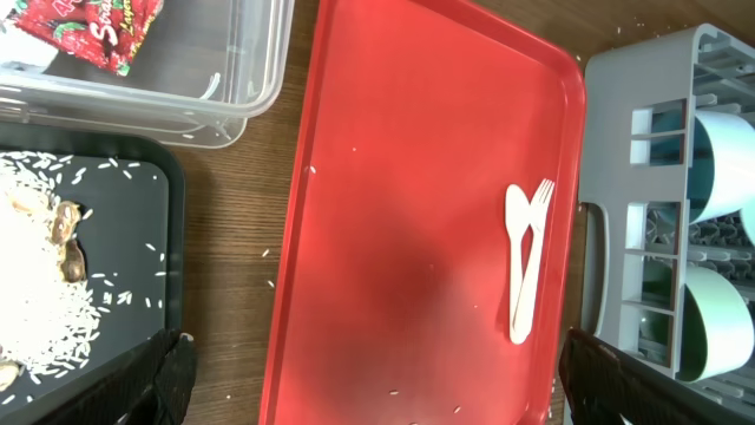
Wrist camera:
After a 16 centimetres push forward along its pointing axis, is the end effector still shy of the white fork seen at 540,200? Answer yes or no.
Yes
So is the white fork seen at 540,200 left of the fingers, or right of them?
right
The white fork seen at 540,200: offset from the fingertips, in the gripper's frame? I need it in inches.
6.5 to the right, 3.4 down and 11.2 forward
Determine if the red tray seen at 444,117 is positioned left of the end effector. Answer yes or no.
No
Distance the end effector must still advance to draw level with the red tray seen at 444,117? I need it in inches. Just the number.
10.6
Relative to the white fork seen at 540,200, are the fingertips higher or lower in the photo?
Lower
